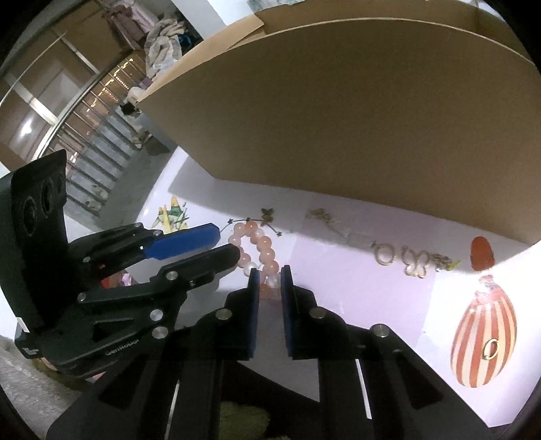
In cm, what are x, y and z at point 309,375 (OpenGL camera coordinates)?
(2.4, -8.8, -9.6)

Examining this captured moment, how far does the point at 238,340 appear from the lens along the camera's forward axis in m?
0.07

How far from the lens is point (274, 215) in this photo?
0.502ft

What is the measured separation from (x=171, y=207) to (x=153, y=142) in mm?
1927

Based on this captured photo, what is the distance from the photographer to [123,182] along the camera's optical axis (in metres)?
1.68

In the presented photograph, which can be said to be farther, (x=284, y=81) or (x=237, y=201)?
(x=237, y=201)

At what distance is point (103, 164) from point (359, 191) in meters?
2.49

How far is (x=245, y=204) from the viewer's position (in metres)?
0.17

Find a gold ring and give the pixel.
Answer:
(385,254)

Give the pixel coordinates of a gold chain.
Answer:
[320,213]

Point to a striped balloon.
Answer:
[483,338]

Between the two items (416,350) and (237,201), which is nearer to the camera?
(416,350)

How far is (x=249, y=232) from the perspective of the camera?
0.16 meters

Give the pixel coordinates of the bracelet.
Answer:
[260, 248]

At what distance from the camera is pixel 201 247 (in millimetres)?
156

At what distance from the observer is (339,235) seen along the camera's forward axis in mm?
125

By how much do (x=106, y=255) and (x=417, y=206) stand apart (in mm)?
204

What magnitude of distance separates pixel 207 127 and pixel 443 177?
130 mm

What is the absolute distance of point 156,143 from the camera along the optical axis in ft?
5.30

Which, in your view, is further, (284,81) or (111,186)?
(111,186)

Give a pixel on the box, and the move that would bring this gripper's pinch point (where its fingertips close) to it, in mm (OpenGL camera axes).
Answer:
[338, 118], offset (26, 77, 59)

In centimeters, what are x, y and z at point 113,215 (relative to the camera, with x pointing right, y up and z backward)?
(-140.0, 8.4, -150.3)
